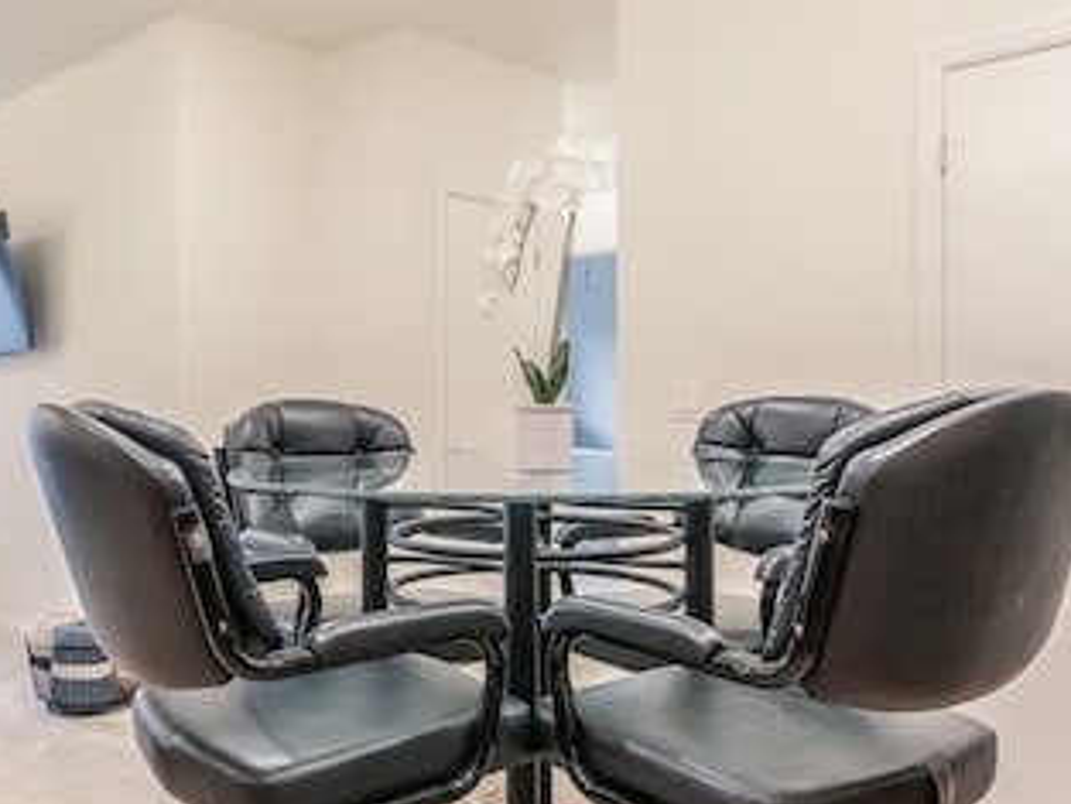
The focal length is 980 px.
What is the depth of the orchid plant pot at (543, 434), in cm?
212.3
